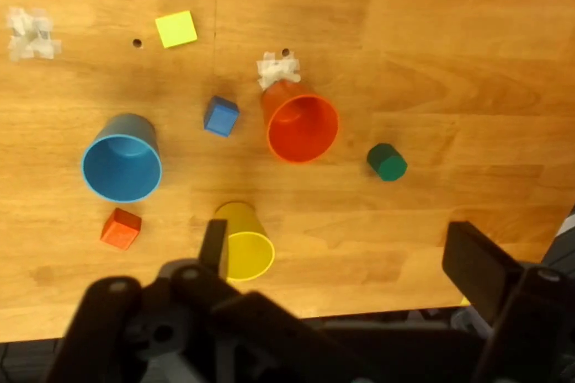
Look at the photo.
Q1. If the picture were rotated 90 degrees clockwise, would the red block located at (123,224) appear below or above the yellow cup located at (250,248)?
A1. Above

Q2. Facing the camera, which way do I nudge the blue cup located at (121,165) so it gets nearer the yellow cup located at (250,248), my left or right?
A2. Left

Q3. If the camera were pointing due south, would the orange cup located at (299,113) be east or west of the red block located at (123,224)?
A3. West

